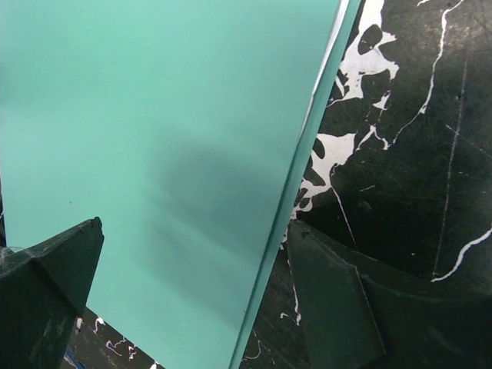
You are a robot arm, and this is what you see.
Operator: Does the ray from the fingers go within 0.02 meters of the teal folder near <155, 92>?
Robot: No.
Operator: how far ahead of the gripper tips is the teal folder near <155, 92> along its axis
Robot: Roughly 7 centimeters.
